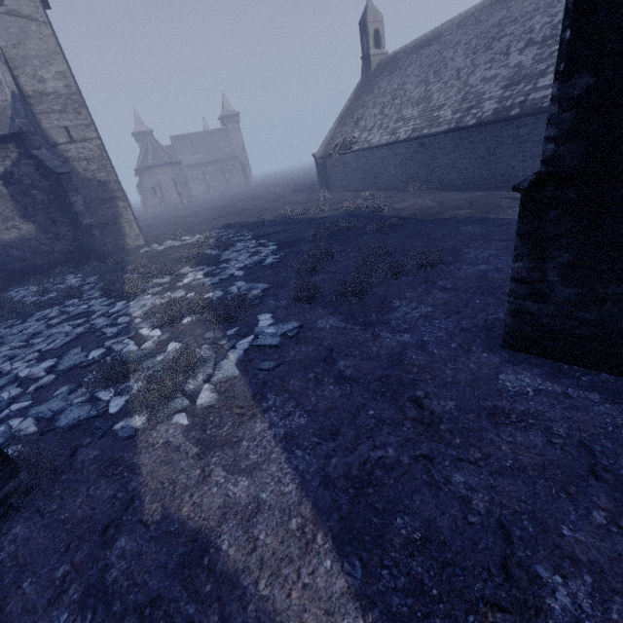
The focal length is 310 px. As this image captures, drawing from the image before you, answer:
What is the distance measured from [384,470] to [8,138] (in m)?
22.4

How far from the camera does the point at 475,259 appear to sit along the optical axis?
7.58 metres

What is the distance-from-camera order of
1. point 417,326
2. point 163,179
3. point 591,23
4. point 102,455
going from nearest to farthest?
point 591,23 < point 102,455 < point 417,326 < point 163,179

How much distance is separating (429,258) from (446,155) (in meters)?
12.4

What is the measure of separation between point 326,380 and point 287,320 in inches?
90.0

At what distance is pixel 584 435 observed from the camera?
308 cm

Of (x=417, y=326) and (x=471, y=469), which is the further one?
(x=417, y=326)

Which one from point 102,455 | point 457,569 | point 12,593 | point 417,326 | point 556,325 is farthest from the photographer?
point 417,326

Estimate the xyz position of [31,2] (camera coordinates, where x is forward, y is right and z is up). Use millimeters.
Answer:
(15898, -14284, 15774)

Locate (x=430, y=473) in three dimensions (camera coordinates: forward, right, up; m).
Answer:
(3.05, 1.17, -1.59)

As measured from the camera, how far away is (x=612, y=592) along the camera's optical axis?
2080 mm

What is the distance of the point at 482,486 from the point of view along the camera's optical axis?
2.85 meters

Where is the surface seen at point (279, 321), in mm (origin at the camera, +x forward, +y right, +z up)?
(6672, -678, -219)

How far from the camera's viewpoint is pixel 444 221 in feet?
36.9

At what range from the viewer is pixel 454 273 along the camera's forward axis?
7117mm

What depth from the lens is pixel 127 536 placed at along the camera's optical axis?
3.09 metres

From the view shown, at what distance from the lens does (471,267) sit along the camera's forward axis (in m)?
7.21

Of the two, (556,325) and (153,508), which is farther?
(556,325)

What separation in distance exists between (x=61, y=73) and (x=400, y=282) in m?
22.5

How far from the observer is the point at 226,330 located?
258 inches

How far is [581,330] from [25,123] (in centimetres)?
2257

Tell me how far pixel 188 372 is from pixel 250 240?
1035cm

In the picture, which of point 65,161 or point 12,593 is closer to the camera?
point 12,593
